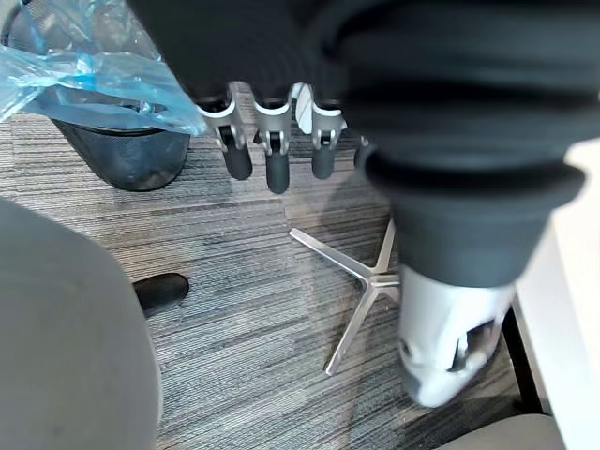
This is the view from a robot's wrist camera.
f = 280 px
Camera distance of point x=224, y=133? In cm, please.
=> Around 14.2 centimeters.
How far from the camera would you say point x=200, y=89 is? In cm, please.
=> Around 8.6 centimeters.
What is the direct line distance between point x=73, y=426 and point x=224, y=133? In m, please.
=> Around 0.142 meters.
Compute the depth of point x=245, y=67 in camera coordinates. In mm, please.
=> Around 71 millimeters.
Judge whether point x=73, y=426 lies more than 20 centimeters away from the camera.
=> No.
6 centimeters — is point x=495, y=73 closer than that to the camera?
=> Yes.
